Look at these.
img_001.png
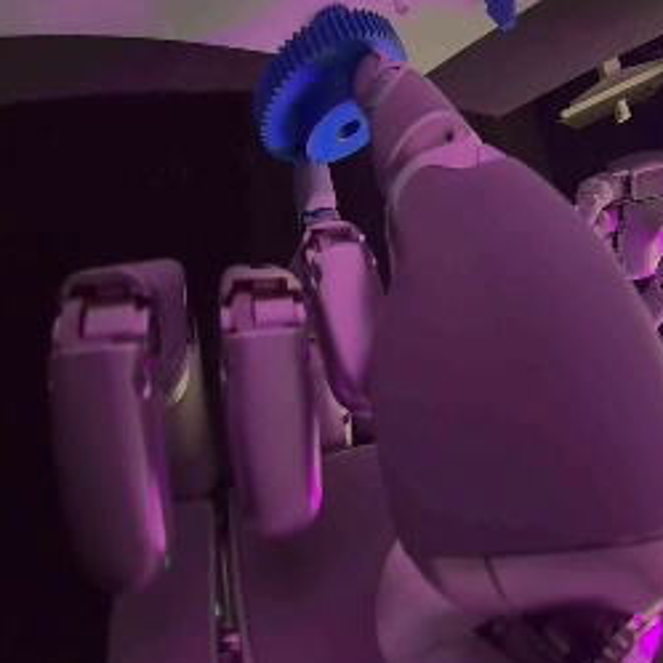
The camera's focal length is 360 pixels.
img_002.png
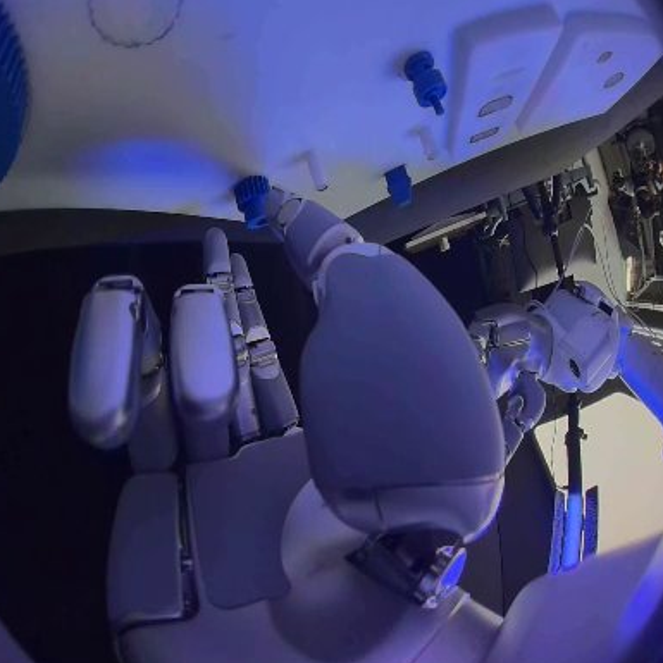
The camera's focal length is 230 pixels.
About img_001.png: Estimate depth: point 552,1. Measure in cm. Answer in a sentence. The camera is 20.6cm from point 552,1.
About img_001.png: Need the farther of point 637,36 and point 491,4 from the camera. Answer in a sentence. Point 637,36, it's more distant.
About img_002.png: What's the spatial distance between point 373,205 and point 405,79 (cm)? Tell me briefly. roughly 18.8cm
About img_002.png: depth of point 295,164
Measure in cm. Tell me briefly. 12.0cm, roughly.
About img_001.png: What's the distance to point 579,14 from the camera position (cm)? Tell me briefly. 23.6cm or so.
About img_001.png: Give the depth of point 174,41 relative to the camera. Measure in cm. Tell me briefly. Around 15.1cm.
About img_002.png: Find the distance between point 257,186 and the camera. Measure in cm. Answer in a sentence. Point 257,186 sits about 11.1cm away.
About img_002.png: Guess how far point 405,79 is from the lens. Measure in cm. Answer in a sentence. I'd say 7.7cm.
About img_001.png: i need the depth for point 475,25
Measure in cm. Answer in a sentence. Its depth is about 22.4cm.
